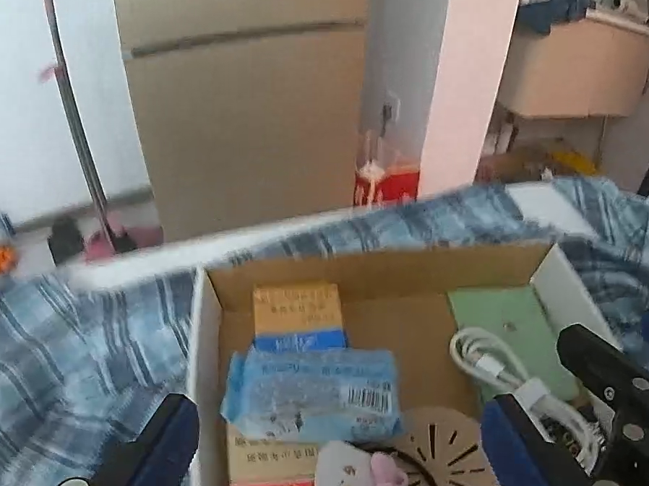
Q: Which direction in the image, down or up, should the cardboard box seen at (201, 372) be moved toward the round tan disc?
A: Down.
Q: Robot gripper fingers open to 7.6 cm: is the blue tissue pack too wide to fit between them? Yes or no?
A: No.
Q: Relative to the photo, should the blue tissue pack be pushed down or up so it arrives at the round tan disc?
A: Down.
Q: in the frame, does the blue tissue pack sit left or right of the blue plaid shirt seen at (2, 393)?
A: Right.
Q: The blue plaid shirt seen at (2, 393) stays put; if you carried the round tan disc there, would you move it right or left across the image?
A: Left.
